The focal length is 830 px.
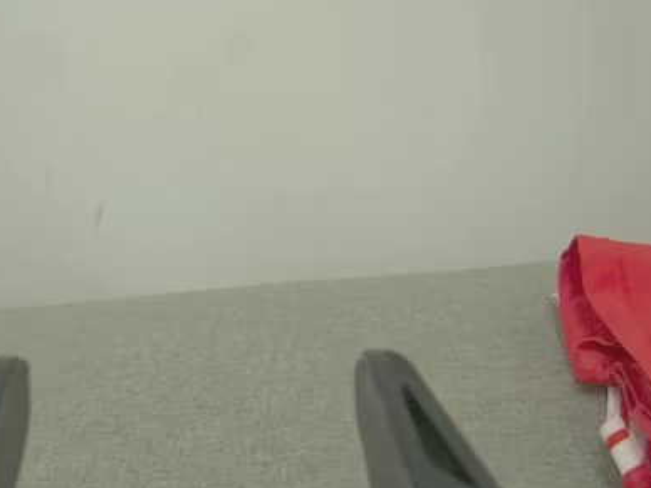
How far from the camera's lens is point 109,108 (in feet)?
1.906

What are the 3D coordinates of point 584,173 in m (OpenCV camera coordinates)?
(0.178, -0.047, 0.610)

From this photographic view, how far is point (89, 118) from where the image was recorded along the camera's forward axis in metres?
0.583

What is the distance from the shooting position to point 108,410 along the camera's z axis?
338 mm

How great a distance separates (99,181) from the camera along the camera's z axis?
599 mm

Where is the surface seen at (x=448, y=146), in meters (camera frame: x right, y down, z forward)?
(0.083, -0.066, 0.600)

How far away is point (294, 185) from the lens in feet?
1.986

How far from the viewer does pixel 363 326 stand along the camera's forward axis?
0.403 metres

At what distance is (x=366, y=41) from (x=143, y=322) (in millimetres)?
259

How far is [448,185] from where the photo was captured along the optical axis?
0.610 m

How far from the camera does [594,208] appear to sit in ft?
2.029

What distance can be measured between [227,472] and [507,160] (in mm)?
376

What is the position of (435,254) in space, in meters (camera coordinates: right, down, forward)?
(0.079, 0.009, 0.627)

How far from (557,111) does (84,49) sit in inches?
12.73

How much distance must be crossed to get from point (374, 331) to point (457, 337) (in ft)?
0.124

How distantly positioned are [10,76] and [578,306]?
1.349 feet

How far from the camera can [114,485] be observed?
0.289 meters

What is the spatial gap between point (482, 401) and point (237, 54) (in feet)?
1.079
